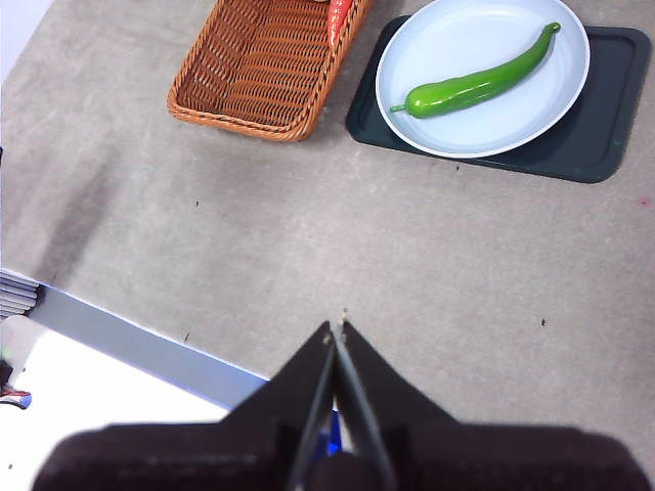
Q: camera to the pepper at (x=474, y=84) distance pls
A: 43.8 centimeters.
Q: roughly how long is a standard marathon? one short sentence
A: A standard marathon is about 42.2 km long.
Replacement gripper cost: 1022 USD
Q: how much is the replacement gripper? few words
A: 1022 USD
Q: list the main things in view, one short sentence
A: A wicker basket with something red in it, a green chili pepper on a pale round plate, a dark tray, a grey surface and a dark gripper.
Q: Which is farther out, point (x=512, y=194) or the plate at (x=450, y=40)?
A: The plate at (x=450, y=40).
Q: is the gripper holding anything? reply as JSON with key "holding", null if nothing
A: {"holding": null}
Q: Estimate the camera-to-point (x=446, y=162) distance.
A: 45.8 centimeters.
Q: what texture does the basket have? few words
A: woven wicker
